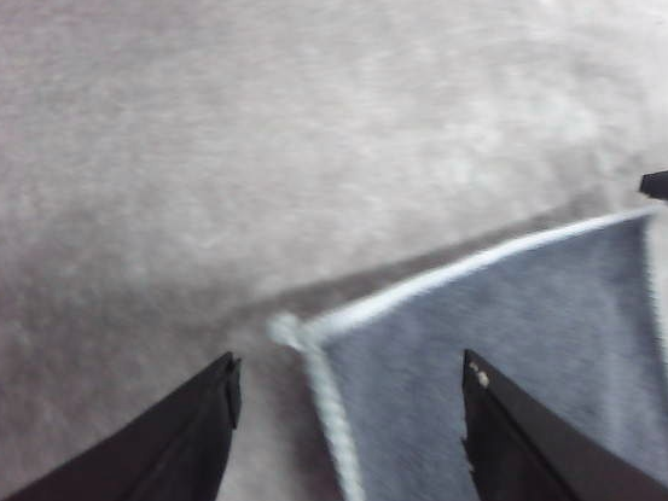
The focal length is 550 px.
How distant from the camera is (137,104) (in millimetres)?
152

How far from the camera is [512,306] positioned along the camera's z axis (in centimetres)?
23.7

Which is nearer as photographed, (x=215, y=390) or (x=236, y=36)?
(x=215, y=390)

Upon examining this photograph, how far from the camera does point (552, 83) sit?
30.3 cm

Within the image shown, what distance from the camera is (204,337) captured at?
15.0 cm

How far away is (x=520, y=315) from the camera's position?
0.238 m

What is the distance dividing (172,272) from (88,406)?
1.49 inches

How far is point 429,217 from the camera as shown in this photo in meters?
0.216

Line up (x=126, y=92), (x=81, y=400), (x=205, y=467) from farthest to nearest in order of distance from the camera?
(x=126, y=92)
(x=81, y=400)
(x=205, y=467)

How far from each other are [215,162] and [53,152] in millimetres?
43

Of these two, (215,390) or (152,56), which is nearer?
(215,390)

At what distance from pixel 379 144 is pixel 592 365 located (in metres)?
0.155

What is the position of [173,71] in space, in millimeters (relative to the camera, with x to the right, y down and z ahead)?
(-47, -52, 161)

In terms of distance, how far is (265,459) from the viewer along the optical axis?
153 mm

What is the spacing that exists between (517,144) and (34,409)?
0.230m

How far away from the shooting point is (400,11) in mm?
233

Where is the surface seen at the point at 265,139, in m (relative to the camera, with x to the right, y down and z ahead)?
(-0.022, -0.036, 0.176)

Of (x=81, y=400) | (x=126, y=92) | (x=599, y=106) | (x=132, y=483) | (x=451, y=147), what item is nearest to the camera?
(x=132, y=483)

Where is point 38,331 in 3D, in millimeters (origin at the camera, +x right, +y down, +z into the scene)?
(-66, 18, 126)

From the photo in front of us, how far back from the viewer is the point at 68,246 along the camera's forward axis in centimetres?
13.4

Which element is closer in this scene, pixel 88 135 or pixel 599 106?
pixel 88 135

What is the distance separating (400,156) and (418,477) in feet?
0.382

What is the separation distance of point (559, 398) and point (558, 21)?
0.223 meters
